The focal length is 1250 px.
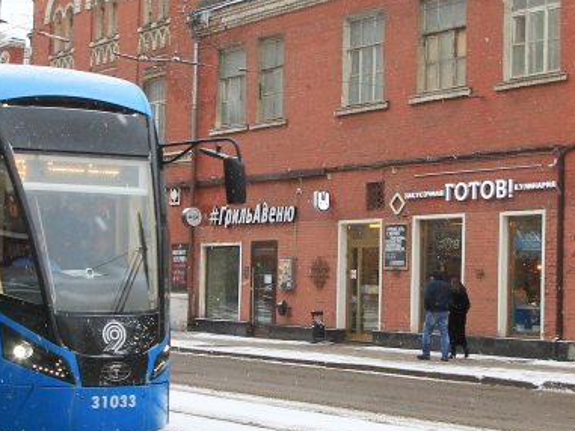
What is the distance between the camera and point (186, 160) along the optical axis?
34.1m

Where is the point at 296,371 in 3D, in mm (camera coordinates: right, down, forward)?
(149, 2627, 21057)

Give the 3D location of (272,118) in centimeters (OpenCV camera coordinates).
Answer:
(-38, -241, 3116)

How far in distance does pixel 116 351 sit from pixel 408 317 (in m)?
17.3

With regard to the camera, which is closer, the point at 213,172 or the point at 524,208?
the point at 524,208

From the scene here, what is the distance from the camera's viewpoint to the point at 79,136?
33.6 ft

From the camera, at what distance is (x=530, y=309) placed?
24.1 meters

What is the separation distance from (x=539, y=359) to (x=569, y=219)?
268 cm

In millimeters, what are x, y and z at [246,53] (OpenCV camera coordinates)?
(-1049, -4145, 32135)

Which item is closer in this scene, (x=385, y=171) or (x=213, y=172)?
(x=385, y=171)

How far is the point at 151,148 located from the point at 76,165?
837mm

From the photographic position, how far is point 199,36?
33427 mm

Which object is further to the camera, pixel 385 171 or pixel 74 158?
pixel 385 171

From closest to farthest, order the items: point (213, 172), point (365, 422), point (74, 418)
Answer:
point (74, 418) < point (365, 422) < point (213, 172)

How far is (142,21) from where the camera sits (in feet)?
118

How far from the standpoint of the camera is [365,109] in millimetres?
28061

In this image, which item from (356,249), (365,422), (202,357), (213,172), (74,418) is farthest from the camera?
(213,172)

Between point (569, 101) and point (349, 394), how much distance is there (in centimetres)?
933

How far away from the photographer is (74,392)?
9615 millimetres

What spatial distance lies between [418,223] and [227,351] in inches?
194

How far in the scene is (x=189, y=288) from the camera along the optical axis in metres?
33.8

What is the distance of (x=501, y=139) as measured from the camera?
24840mm

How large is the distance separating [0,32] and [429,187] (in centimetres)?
2893
